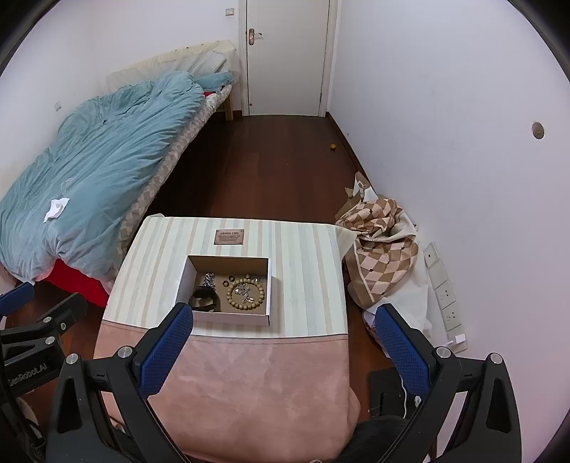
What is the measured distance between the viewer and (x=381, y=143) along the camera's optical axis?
1092 millimetres

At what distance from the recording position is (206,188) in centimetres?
134.5

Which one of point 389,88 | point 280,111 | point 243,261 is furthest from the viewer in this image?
point 280,111

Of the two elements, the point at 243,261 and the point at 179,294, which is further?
the point at 243,261

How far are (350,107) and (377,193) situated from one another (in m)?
0.844

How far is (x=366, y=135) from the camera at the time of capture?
1297mm

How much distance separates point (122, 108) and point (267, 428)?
2.134 meters

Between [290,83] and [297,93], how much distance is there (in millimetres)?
147

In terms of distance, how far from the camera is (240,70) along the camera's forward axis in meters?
1.653

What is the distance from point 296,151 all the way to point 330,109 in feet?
3.044

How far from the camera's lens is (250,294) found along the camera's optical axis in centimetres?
45.1

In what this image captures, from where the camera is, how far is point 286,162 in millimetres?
1540

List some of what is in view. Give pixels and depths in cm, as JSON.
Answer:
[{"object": "checked fabric", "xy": [381, 249], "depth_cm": 83.3}, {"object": "pink cloth", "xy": [228, 385], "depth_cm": 33.5}]

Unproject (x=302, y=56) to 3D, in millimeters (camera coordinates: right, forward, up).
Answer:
(191, 1601, 1843)

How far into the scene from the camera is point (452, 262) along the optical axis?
0.600 meters

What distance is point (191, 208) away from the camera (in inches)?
48.35

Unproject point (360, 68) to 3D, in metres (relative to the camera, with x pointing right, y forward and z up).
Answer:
(0.552, 1.134, 1.238)

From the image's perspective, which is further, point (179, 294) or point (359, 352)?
point (359, 352)
